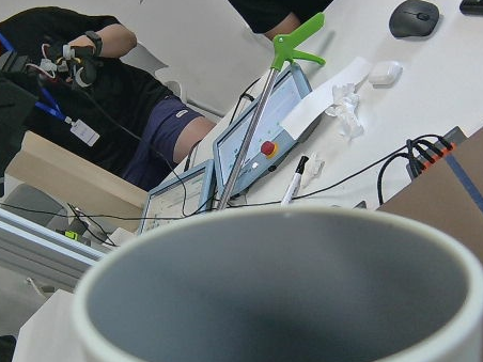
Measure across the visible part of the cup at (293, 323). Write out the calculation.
Actual size ≈ 8.5 cm
Edge pixels: (74, 323), (482, 323)
Size in the image = 482 - 74 = 408 px
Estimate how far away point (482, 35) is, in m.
0.761
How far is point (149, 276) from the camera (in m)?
0.137
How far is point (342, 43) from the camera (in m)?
1.048
